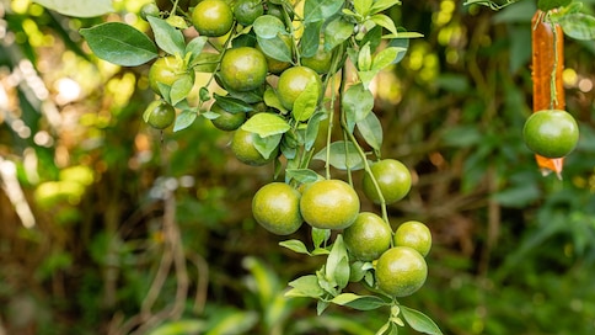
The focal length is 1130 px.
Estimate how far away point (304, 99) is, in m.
0.761
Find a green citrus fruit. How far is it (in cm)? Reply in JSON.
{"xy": [330, 205], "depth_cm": 75.4}
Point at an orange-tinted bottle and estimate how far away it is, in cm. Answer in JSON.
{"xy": [547, 76], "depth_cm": 89.3}
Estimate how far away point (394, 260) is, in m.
0.770
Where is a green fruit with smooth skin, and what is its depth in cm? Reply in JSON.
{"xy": [551, 133], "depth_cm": 84.1}
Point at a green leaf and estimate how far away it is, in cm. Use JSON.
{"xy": [119, 43], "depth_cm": 80.8}
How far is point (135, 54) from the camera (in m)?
0.812
